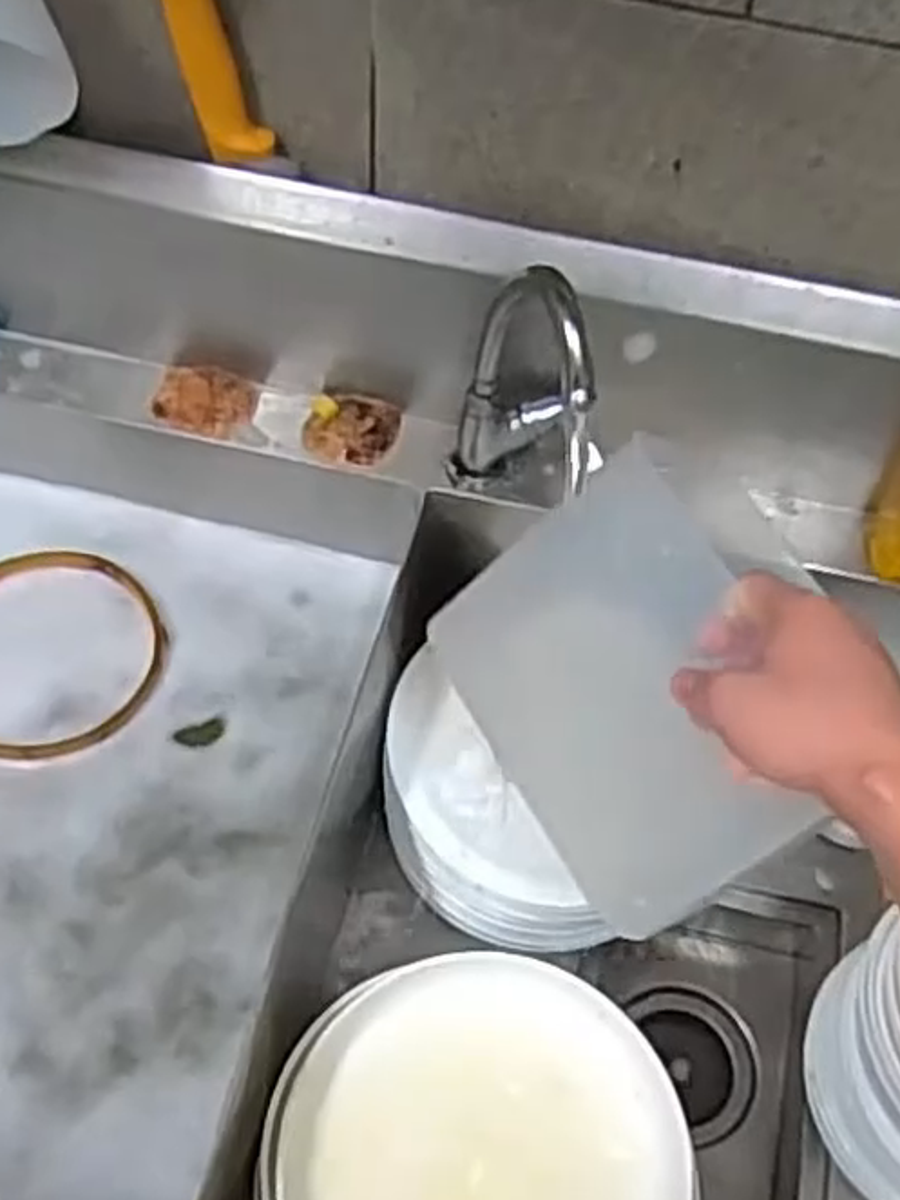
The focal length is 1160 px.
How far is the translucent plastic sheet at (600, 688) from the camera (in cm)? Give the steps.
Endpoints: (541, 516), (775, 854)
True size ≈ 21.8 cm
Size in the image = √((775 − 541)² + (854 − 516)²) = 411 px
Depth = focal length × true size / size in the image = 1160 × 21.8 / 411 = 61.5 cm
